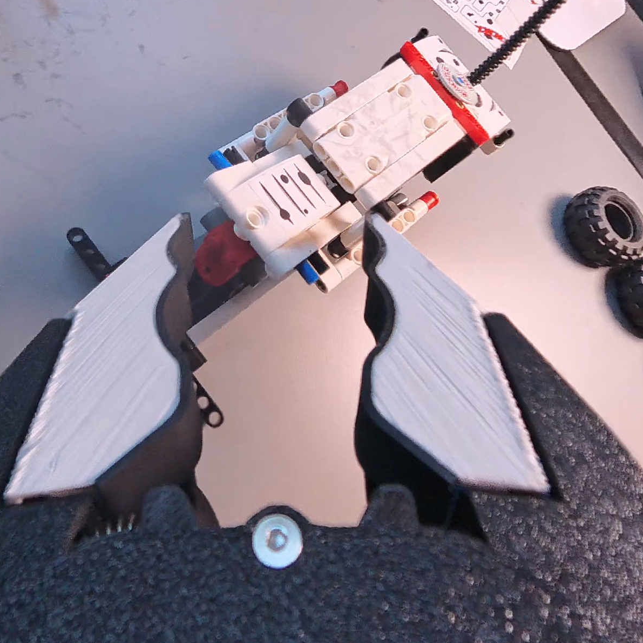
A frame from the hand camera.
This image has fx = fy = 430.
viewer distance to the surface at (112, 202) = 19 centimetres
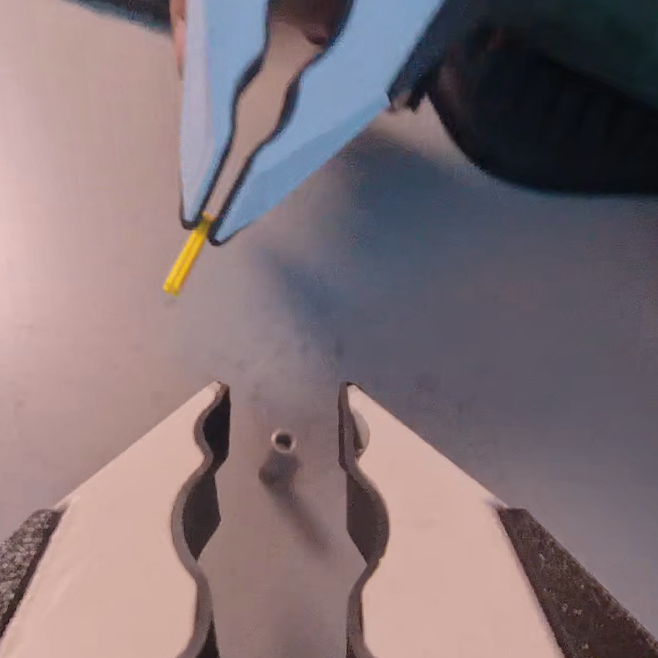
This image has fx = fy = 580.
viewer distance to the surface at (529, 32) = 32 centimetres
